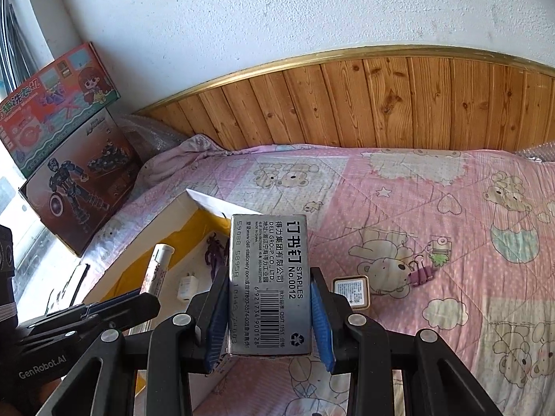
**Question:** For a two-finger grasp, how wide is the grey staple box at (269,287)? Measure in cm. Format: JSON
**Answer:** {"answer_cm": 3.6}

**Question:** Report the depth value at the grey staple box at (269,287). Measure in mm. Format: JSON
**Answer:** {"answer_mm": 106}

